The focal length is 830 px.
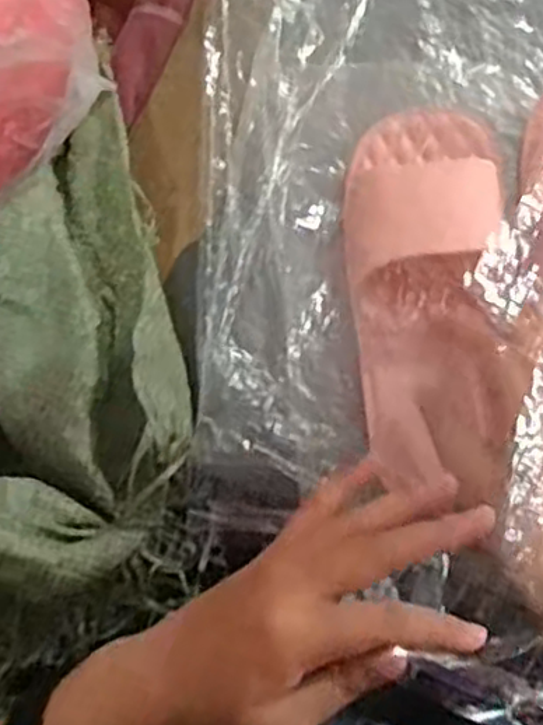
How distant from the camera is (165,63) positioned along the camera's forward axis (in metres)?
0.549

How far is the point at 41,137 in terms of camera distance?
1.645ft

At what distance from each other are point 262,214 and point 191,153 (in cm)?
8.0

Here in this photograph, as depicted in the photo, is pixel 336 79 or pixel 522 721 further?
pixel 336 79

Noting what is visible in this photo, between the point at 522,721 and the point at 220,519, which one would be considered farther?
the point at 220,519

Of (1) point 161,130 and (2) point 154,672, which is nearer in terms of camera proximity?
(2) point 154,672

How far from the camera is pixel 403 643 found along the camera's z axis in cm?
33.8

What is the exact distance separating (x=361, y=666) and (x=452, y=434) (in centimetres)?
12.0

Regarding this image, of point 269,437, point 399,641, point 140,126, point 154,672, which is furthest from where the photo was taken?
point 140,126

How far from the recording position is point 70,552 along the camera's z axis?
440mm

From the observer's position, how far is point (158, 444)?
46.2 cm

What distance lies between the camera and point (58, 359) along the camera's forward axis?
0.482 meters

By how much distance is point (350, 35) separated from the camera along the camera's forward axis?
52.4 cm

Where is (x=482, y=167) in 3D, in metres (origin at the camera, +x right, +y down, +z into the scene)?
(0.127, -0.118, 0.484)

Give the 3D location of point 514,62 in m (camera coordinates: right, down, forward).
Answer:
(0.161, -0.199, 0.519)

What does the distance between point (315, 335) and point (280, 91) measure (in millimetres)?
161

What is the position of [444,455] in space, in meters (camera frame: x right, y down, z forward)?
(0.085, 0.044, 0.413)

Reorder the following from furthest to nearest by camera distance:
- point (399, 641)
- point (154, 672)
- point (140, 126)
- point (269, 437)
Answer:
1. point (140, 126)
2. point (269, 437)
3. point (154, 672)
4. point (399, 641)

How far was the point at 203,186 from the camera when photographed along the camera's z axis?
0.525 meters

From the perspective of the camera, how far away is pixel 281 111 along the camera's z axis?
514 millimetres

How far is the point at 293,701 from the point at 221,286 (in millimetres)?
239

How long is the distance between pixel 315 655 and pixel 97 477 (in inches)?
7.21

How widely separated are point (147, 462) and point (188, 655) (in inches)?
4.87
